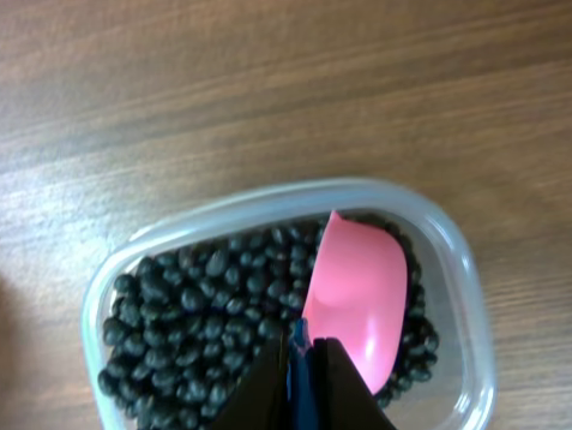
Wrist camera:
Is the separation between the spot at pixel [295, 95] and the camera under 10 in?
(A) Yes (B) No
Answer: (A) Yes
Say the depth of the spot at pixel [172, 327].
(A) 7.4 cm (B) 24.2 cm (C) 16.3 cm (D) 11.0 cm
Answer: (C) 16.3 cm
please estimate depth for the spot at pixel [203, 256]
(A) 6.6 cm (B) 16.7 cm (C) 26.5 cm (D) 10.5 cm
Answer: (B) 16.7 cm
